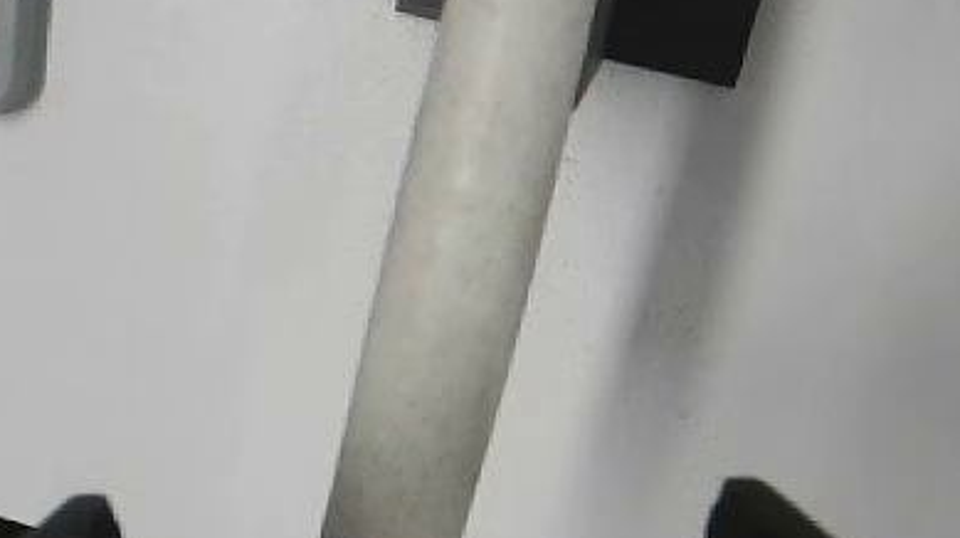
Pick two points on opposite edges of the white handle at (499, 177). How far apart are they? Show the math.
Real span ≈ 1.7 cm
Opposite edges: (411, 156), (550, 190)
Span in pixels = √((550 - 411)² + (190 - 156)²) = 143 px
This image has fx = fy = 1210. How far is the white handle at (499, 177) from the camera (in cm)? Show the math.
Depth = focal length · real span / span in pixels = 1210 · 1.7 / 143 = 14.4 cm
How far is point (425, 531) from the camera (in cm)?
15.4
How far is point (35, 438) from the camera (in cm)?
33.3
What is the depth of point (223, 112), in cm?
29.5
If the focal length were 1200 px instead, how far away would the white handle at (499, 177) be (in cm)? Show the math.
Depth = focal length · real span / span in pixels = 1200 · 1.7 / 143 = 14.3 cm
